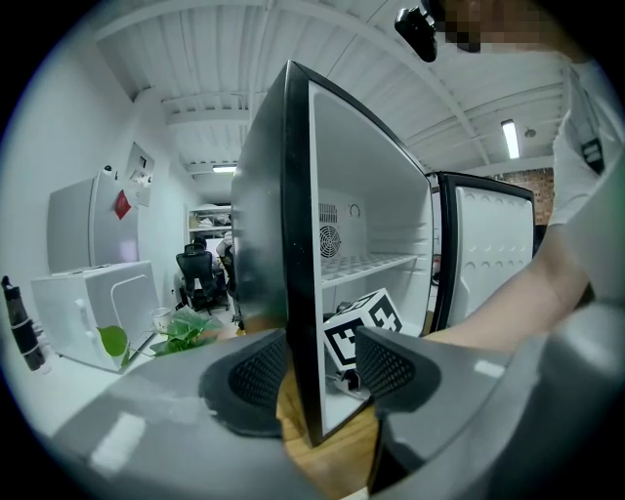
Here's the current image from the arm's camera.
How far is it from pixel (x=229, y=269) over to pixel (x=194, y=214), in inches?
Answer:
approximately 78.9 inches
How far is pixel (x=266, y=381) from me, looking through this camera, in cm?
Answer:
approximately 6.5 centimeters
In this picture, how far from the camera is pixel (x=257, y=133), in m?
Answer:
approximately 0.117 meters
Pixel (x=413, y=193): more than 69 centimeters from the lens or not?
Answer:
no
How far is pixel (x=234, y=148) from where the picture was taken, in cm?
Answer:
approximately 229.2 centimeters
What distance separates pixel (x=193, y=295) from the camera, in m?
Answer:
approximately 1.795 meters
